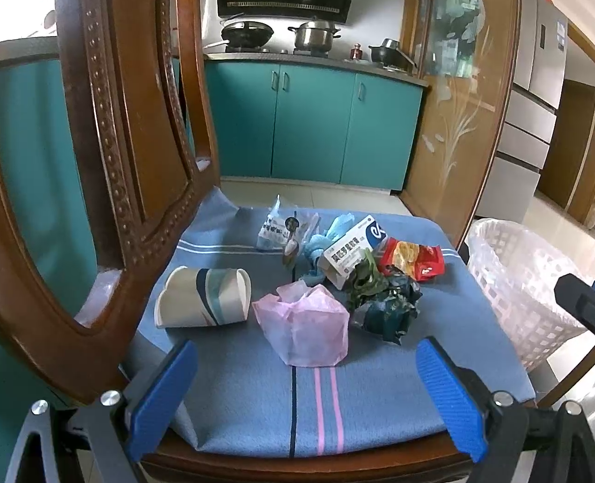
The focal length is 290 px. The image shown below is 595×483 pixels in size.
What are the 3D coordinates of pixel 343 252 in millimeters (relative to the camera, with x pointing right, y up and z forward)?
(55, -13, 337)

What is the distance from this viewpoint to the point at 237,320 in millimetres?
263

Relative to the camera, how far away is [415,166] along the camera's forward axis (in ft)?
5.339

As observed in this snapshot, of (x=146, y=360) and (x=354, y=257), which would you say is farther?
(x=354, y=257)

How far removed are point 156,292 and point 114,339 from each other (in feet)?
0.482

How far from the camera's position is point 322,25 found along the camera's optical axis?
138.1 centimetres

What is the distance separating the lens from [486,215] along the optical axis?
66.40 inches

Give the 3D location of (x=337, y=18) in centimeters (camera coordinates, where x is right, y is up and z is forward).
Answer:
(26.1, 156.1, 151.7)

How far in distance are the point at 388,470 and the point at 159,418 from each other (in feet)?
0.630

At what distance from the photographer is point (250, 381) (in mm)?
221

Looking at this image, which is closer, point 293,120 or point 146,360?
point 146,360

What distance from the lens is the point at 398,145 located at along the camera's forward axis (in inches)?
63.21

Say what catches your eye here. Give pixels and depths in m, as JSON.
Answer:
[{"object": "wooden chair", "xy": [105, 223], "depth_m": 0.176}, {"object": "dark crumpled bag", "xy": [387, 312], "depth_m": 0.242}, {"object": "crumpled pink tissue", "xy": [306, 328], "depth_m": 0.228}, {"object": "tipped paper cup", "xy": [204, 298], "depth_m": 0.251}]

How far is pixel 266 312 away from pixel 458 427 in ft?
0.646

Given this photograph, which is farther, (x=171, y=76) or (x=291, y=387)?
(x=171, y=76)

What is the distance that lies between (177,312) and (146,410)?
19.7cm

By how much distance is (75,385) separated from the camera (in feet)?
0.362

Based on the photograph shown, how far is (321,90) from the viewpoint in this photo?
1.427 m
